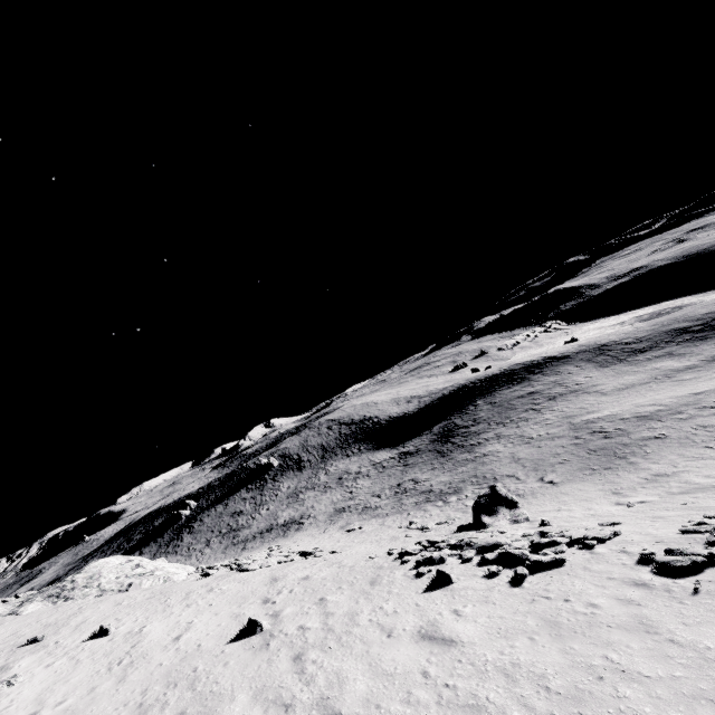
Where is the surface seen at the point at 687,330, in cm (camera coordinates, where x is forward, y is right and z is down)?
(5378, 4966, -412)

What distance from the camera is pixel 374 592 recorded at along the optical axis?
13359 millimetres

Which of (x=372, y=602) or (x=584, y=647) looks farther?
(x=372, y=602)

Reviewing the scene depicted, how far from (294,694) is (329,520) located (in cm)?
4400

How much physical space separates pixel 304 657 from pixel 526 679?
5.80 m

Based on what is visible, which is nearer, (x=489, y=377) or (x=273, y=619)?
(x=273, y=619)

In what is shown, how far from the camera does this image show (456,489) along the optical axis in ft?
117

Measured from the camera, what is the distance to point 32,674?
12562mm

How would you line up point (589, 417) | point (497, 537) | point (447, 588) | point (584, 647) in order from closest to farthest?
point (584, 647) → point (447, 588) → point (497, 537) → point (589, 417)

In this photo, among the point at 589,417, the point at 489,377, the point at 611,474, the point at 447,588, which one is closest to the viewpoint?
the point at 447,588

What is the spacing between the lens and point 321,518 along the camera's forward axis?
171ft

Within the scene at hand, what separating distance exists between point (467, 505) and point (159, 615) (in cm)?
2283

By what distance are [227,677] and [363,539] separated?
69.2 ft

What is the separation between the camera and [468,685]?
7.46m

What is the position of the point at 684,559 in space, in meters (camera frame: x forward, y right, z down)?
(9.79, 8.95, 5.52)

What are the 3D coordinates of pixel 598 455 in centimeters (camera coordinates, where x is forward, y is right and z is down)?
(2789, 1878, 763)

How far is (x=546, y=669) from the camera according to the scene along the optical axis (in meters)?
7.26

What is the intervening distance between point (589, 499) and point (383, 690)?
783 inches

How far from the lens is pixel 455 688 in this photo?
7457 millimetres

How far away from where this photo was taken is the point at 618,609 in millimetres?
8703

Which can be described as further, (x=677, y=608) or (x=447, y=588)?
(x=447, y=588)

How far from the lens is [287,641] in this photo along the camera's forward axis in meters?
11.0

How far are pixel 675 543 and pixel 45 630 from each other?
26.5 m
